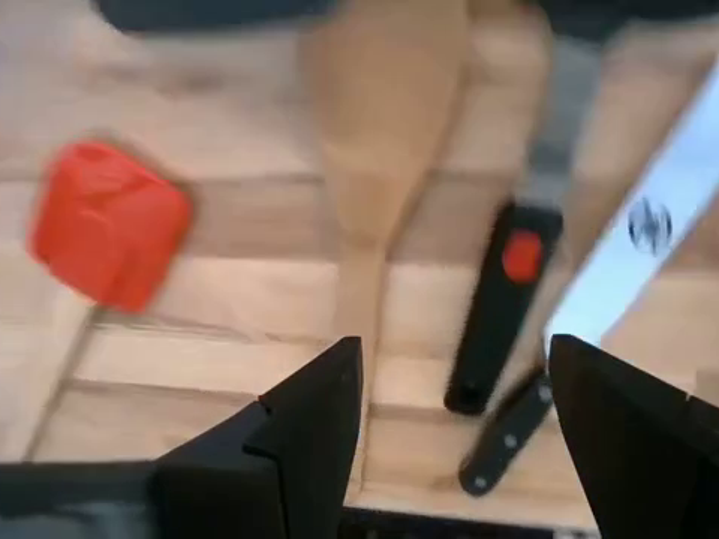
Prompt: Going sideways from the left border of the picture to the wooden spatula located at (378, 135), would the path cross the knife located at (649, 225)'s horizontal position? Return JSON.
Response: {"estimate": "no"}

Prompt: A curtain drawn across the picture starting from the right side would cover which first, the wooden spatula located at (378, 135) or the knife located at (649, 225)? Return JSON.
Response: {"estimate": "the knife"}

